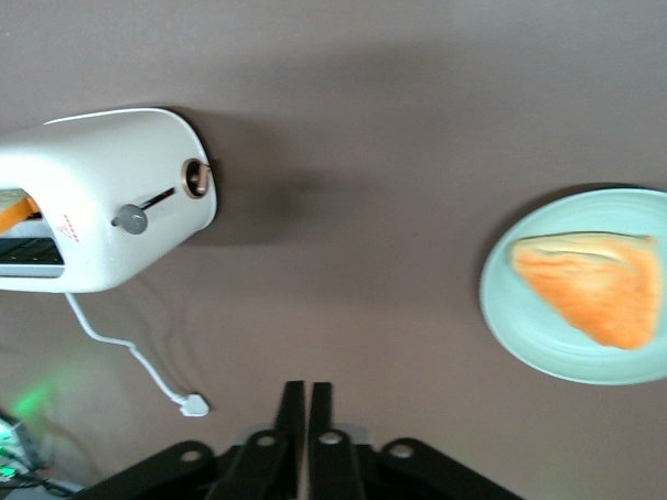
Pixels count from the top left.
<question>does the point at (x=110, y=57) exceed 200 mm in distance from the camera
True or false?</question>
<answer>true</answer>
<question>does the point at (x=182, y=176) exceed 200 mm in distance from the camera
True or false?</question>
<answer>true</answer>
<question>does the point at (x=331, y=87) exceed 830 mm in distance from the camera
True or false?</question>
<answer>false</answer>
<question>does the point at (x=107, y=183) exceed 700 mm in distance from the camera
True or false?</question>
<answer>false</answer>
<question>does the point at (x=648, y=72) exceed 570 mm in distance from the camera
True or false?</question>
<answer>false</answer>
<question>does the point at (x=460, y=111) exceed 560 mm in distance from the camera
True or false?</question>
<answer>false</answer>
